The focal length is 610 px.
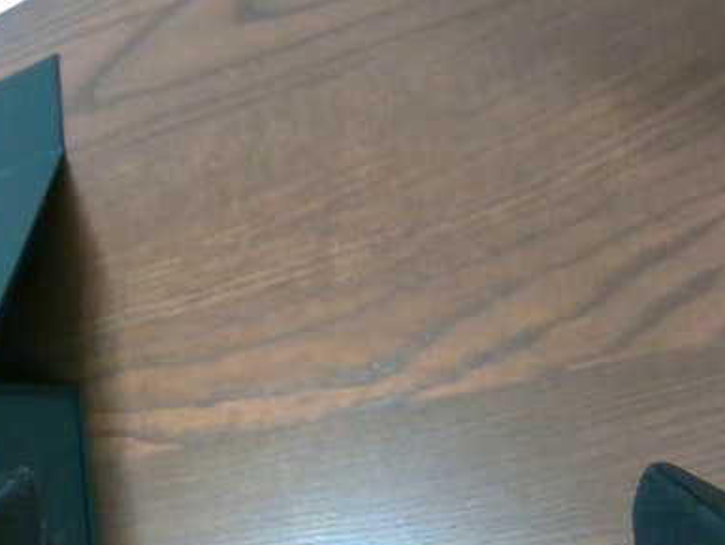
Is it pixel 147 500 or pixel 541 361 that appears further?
pixel 147 500

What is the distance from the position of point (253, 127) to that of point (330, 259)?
0.099m

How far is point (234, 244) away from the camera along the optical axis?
35.8 centimetres

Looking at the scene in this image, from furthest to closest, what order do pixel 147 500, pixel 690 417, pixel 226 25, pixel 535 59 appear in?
pixel 226 25 > pixel 147 500 > pixel 535 59 > pixel 690 417

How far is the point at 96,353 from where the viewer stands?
37.6cm

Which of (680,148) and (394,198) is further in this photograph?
(394,198)

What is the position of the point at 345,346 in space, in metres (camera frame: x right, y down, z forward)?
(-0.009, 0.039, 0.324)

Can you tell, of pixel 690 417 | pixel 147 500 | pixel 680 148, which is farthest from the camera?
pixel 147 500

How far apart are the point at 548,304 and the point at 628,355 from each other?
41mm

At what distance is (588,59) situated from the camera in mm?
310

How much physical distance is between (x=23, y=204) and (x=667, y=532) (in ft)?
1.348

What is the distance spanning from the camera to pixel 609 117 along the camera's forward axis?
30.2 cm

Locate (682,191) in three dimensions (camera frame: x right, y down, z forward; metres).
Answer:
(0.145, -0.037, 0.286)

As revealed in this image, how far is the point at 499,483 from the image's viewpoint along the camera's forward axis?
0.288m

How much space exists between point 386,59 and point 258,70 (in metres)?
0.082

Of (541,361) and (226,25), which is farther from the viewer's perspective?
(226,25)

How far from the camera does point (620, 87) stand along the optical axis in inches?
11.92

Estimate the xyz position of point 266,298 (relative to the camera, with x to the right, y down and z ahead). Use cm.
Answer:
(-5.5, 1.5, 34.5)

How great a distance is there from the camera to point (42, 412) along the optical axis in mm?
341

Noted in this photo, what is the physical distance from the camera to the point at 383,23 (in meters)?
0.351

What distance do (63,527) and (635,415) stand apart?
0.308m

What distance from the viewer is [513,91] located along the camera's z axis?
32.0 cm

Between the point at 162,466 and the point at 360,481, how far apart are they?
0.400 feet
